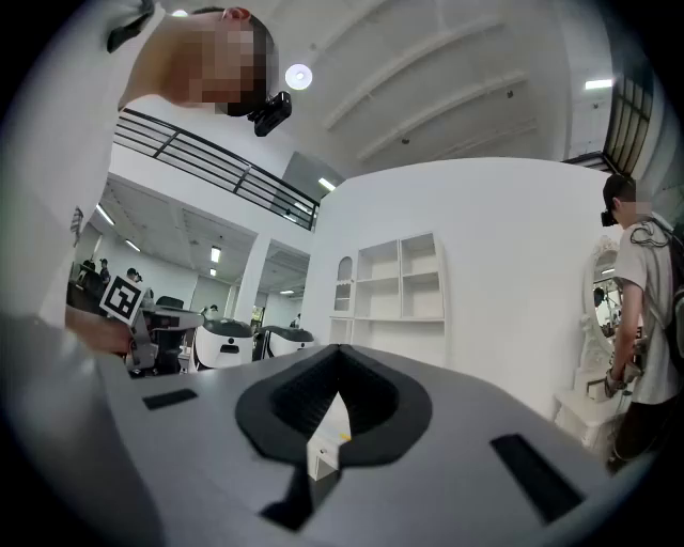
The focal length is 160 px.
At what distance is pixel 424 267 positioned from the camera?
1275 mm

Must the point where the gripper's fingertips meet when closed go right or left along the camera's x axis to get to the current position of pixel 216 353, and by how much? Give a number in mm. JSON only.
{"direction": "left", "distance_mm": 1053}

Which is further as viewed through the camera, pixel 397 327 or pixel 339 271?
pixel 339 271

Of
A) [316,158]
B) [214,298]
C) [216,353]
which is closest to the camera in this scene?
[216,353]

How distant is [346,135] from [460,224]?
476.1 cm

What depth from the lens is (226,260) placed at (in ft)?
12.977

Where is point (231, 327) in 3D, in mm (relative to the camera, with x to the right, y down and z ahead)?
(-970, 541, 1217)

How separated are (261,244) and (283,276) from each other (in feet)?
9.288

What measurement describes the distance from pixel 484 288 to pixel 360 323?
3.294 ft

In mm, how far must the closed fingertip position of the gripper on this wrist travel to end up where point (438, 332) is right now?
1284

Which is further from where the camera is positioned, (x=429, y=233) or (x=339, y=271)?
(x=339, y=271)

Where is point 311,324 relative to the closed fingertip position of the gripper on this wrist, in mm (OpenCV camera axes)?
(-404, 759, 2062)

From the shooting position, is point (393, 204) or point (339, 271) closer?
point (339, 271)

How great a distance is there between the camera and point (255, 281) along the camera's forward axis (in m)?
2.163

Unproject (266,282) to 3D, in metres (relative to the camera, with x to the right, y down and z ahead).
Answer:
(-2.812, 0.605, 5.768)

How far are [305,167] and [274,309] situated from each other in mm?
5921

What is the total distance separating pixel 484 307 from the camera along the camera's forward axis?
86.2 cm

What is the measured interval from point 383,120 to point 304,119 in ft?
7.268

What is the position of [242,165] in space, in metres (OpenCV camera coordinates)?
(-1.849, -1.908, 2.441)

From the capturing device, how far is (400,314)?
1.057m

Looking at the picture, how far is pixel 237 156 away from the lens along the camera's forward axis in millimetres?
2276

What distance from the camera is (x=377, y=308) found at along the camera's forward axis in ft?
4.788

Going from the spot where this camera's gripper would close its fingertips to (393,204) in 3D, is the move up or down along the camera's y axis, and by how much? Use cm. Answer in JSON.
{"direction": "up", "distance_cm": 78.4}

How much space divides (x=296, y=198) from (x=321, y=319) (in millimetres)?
2670

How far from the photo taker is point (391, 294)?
4.610ft

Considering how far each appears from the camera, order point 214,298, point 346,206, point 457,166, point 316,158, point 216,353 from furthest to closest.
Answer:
point 214,298 → point 316,158 → point 346,206 → point 457,166 → point 216,353

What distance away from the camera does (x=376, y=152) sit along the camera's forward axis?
440.9cm
